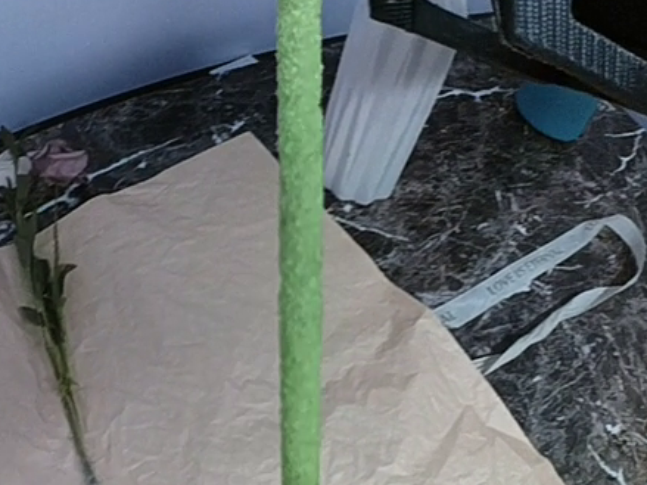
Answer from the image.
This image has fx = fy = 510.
Input: Pixel (114, 115): less than 40 inches from camera?
Output: Yes
Input: I want the one farther from the camera, pixel (295, 385) or pixel (460, 201).
Output: It's pixel (460, 201).
Input: camera to pixel (15, 70) distance pls
No need to be exact.
Output: Pixel (15, 70) sits about 16 inches away.
Input: Tell me how far into the scene pixel (230, 199) sits, measured from the camera. No need to be exact.
Output: About 17 inches from the camera.
Input: Distance, pixel (15, 70) to pixel (114, 285)? No need to be exact.
Output: 10 inches or so.
